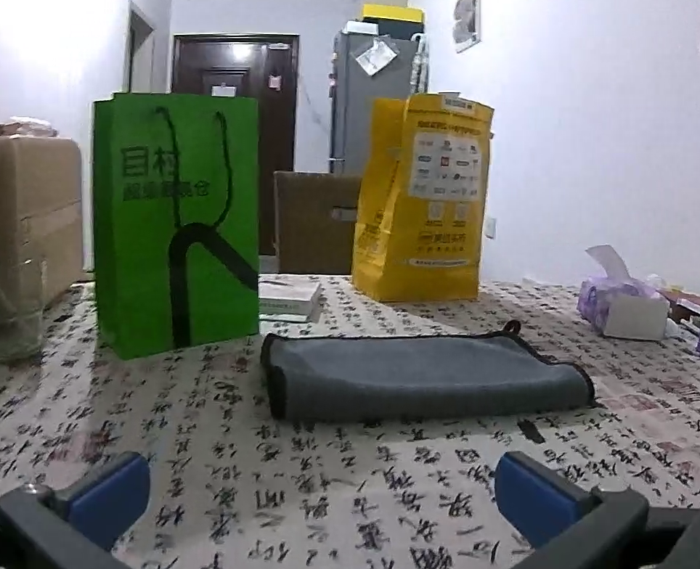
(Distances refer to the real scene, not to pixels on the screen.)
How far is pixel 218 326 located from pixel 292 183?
931 mm

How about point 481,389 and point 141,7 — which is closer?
point 481,389

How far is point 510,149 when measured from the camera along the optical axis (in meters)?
2.019

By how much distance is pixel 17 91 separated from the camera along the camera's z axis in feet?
7.999

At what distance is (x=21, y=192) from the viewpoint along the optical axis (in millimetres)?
522

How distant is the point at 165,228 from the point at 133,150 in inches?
3.36

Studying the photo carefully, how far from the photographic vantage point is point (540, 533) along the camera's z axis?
11.1 cm

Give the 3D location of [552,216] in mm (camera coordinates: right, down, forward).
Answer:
(668, -231, 1700)

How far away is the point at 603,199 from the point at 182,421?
1346mm

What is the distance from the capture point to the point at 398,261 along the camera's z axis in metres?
0.773

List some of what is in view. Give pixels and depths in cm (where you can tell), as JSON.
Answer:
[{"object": "folded grey towel", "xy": [425, 374]}, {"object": "glass", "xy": [11, 312]}, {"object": "green bag", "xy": [175, 221], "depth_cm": 52.0}]

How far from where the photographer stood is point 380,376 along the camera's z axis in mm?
465

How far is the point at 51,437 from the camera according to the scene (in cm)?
34.5

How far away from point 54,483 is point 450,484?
0.845 feet

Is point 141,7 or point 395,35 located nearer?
point 395,35

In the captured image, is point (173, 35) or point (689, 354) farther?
point (173, 35)

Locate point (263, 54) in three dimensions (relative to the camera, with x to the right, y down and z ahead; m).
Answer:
(-0.756, -2.098, 4.577)

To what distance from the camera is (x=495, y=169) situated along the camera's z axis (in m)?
2.166
